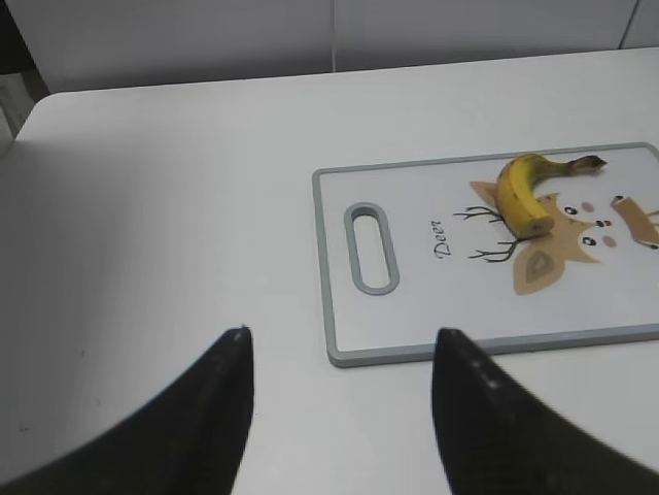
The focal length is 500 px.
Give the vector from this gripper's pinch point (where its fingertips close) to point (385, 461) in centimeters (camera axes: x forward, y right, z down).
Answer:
(21.8, 3.4, 12.0)

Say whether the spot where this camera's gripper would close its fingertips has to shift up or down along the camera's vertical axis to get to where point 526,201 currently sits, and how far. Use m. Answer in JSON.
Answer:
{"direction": "up", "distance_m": 0.059}

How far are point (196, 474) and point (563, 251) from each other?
43.2 cm

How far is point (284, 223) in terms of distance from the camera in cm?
49.5

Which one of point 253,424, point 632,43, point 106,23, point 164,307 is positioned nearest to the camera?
point 253,424

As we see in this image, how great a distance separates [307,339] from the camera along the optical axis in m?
0.404

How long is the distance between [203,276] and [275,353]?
106mm

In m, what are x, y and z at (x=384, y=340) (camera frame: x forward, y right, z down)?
(0.394, 0.041, 0.085)

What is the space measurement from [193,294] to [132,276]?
0.207ft

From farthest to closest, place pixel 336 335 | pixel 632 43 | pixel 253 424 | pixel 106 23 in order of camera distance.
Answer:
pixel 632 43, pixel 106 23, pixel 336 335, pixel 253 424

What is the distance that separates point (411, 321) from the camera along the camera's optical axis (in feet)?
1.328

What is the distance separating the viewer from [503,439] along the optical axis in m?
0.076

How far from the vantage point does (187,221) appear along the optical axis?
1.651 feet

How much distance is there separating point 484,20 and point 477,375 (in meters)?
0.690

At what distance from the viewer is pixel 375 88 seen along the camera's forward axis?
0.656m

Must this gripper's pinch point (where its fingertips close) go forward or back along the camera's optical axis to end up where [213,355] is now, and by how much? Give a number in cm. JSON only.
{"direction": "back", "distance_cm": 1.8}

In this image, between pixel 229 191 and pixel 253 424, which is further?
pixel 229 191

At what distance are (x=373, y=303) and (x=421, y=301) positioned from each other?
0.040 meters

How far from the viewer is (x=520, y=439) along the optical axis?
0.242ft

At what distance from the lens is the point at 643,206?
0.481 meters

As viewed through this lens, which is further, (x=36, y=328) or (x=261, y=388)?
(x=36, y=328)

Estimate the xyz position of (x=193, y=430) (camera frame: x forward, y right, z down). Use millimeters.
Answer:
(78, -21, 30)

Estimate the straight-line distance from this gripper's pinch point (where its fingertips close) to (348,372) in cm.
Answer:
27.4

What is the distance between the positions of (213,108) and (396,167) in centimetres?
25.9

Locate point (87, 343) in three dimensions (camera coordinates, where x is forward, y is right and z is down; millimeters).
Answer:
(412, -198, 91)

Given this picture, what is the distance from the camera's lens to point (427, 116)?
608 mm

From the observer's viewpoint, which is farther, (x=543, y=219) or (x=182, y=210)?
(x=182, y=210)
